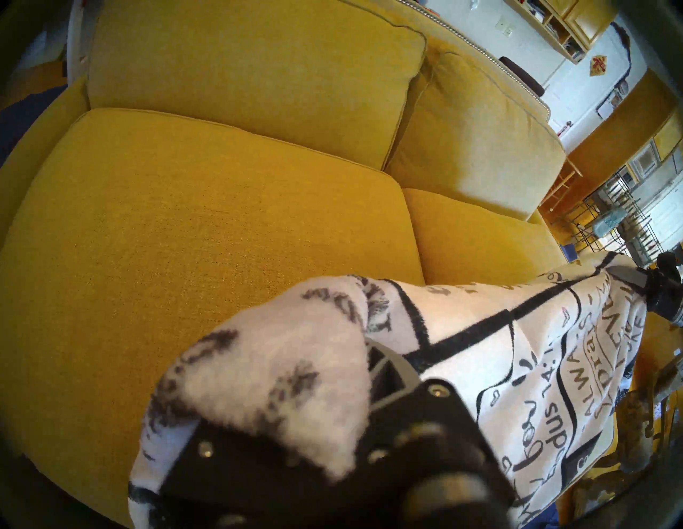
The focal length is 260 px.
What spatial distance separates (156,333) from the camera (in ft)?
0.67

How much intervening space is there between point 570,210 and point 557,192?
0.890ft

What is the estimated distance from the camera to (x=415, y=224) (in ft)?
1.64

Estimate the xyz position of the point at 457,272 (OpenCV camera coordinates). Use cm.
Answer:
(20.8, 1.3, 45.4)

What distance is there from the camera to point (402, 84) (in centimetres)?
49.9

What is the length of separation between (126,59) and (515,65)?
1764mm

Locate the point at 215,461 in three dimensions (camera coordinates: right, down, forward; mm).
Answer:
(-30, 47, 54)

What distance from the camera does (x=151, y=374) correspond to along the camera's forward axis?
0.19 meters

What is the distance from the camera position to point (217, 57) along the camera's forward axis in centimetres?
36.2

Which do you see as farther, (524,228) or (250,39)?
(524,228)

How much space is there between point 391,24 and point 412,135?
23.4 centimetres

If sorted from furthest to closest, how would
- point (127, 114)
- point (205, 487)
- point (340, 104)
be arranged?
point (340, 104), point (127, 114), point (205, 487)

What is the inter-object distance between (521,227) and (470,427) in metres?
0.77

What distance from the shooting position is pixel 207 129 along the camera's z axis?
365mm

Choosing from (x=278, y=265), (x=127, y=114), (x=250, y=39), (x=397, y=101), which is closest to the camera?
(x=278, y=265)

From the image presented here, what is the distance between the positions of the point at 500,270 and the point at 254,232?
0.46 metres

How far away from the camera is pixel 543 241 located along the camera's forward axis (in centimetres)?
67.2

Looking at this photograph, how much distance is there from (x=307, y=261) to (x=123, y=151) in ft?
0.91

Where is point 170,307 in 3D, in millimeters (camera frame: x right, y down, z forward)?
(-154, 38, 220)

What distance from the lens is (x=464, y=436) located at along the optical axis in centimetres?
6.0

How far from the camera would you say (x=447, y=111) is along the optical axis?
548mm

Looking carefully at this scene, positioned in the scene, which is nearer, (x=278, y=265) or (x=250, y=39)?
(x=278, y=265)
